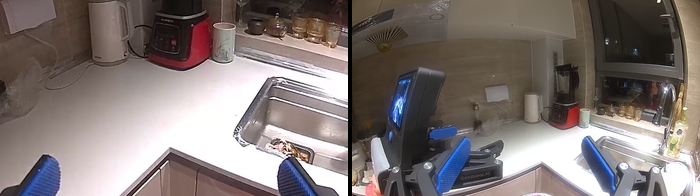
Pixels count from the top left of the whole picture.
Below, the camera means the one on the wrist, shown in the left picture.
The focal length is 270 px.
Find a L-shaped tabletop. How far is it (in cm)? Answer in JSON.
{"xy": [129, 109], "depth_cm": 75.4}
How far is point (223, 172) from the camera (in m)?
0.549
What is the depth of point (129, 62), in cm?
102.1
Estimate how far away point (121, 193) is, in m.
0.495
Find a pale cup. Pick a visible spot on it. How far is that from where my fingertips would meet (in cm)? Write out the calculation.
Where the fingertips would meet: at (167, 158), depth ≈ 13.1 cm
Pale cup: at (223, 42), depth ≈ 96.0 cm
Ahead = object depth − fingertip depth = 96.0 − 13.1 = 82.9 cm
Right of the fingertips ≈ 20.3 cm
Down from the fingertips ≈ -19.8 cm
Distance = √(ahead² + right² + down²) = √(82.9² + 20.3² + (-19.8)²) = 87.6 cm
